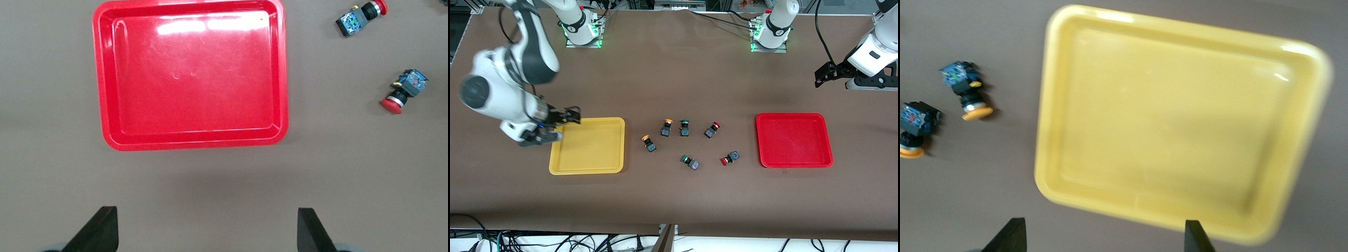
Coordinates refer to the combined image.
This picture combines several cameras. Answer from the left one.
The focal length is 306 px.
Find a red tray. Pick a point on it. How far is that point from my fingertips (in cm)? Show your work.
Where the fingertips would meet: pixel (208, 214), depth ≈ 16.4 cm
Red tray: pixel (190, 63), depth ≈ 55.2 cm
Forward = object depth - fingertip depth = 55.2 - 16.4 = 38.8 cm
Right of the fingertips ≈ -5.7 cm
Down from the fingertips ≈ -12.6 cm
Straight-line distance = sqrt(forward^2 + right^2 + down^2) = sqrt(38.8^2 + (-5.7)^2 + (-12.6)^2) = 41.2 cm
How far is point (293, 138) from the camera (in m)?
0.56
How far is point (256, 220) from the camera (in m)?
0.58
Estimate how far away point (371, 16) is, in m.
0.51
